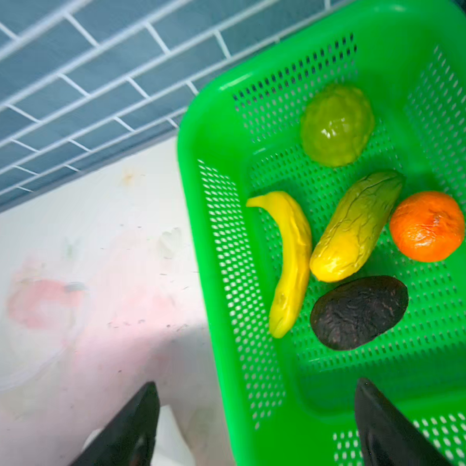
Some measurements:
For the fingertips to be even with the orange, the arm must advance 15.2 cm.
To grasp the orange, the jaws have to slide right.
